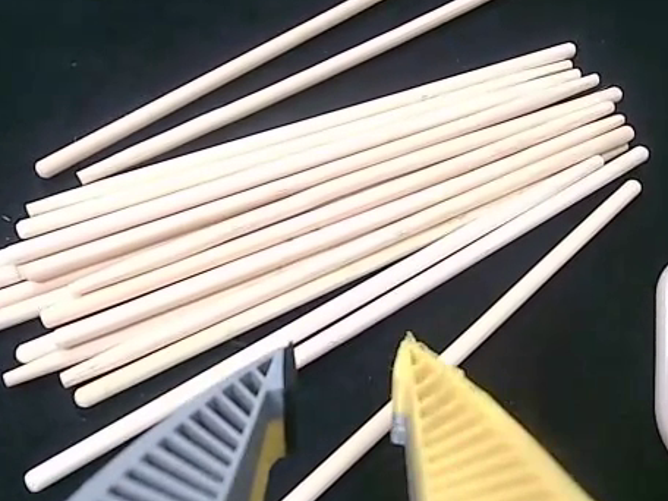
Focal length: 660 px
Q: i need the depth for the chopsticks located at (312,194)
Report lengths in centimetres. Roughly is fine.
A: 20 centimetres.
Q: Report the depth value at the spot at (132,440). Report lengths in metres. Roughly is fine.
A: 0.18 metres.
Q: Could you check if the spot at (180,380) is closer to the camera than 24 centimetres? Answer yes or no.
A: Yes.
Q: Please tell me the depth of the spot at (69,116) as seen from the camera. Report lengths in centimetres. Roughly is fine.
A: 21 centimetres.
